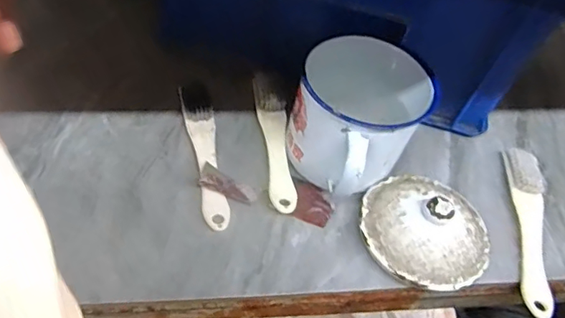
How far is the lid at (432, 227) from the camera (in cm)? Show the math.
Edge pixels: (360, 232), (487, 232)
Actual size ≈ 10.0 cm
Size in pixels = 487 − 360 = 127 px
Focal length ≈ 500 px
Depth = focal length × actual size / size in pixels = 500 × 10.0 / 127 = 39.4 cm
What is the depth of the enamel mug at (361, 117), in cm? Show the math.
Edge pixels: (390, 43), (311, 184)
Actual size ≈ 13.4 cm
Size in pixels = √((390 − 311)² + (184 − 43)²) = 162 px
Depth = focal length × actual size / size in pixels = 500 × 13.4 / 162 = 41.4 cm
